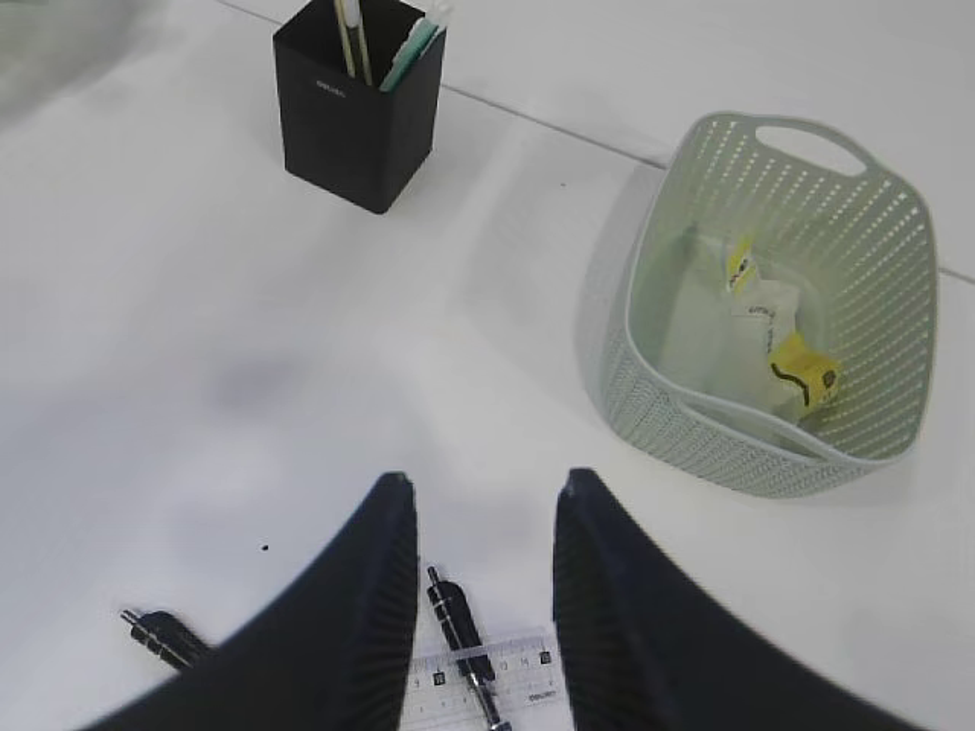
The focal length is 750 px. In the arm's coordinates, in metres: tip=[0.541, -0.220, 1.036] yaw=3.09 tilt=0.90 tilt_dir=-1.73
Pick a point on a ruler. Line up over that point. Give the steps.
Ruler: at (480, 670)
Spot straight below the gripper: (397, 637)
Error right in the picture ≈ 0.038 m
Error up in the picture ≈ -0.015 m
Picture right, in the arm's axes = (cos(yaw), sin(yaw)) = (cos(3.09), sin(3.09)) = (-0.999, 0.052)
Picture up, in the arm's axes = (-sin(yaw), cos(yaw)) = (-0.052, -0.999)
Move = error right × picture right + error up × picture up = 0.038 × (-0.999, 0.052) + (-0.015) × (-0.052, -0.999) = (-0.037, 0.017) m
Goal = tip + move = (0.541, -0.220) + (-0.037, 0.017) = (0.504, -0.203) m
Length of the move = √((-0.037)² + 0.017²) = 0.041 m
Lined up to begin with (within 0.02 m)? 0.041 ≥ 0.02, so no
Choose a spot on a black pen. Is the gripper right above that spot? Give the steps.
Black pen: at (459, 617)
Spot straight below the gripper: (397, 637)
Error right in the picture ≈ 0.028 m
Error up in the picture ≈ 0.007 m
Picture right, in the arm's axes = (cos(yaw), sin(yaw)) = (cos(3.09), sin(3.09)) = (-0.999, 0.052)
Picture up, in the arm's axes = (-sin(yaw), cos(yaw)) = (-0.052, -0.999)
Move = error right × picture right + error up × picture up = 0.028 × (-0.999, 0.052) + 0.007 × (-0.052, -0.999) = (-0.028, -0.006) m
Goal = tip + move = (0.541, -0.220) + (-0.028, -0.006) = (0.513, -0.226) m
Length of the move = √((-0.028)² + (-0.006)²) = 0.029 m
Lined up (within 0.02 m)? 0.029 ≥ 0.02, so no
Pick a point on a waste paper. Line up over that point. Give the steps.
Waste paper: at (770, 326)
Spot straight below the gripper: (397, 637)
Error right in the picture ≈ 0.224 m
Error up in the picture ≈ 0.181 m
Picture right, in the arm's axes = (cos(yaw), sin(yaw)) = (cos(3.09), sin(3.09)) = (-0.999, 0.052)
Picture up, in the arm's axes = (-sin(yaw), cos(yaw)) = (-0.052, -0.999)
Move = error right × picture right + error up × picture up = 0.224 × (-0.999, 0.052) + 0.181 × (-0.052, -0.999) = (-0.233, -0.169) m
Goal = tip + move = (0.541, -0.220) + (-0.233, -0.169) = (0.308, -0.389) m
Length of the move = √((-0.233)² + (-0.169)²) = 0.288 m
Lined up to begin with (within 0.02 m)? 0.288 ≥ 0.02, so no
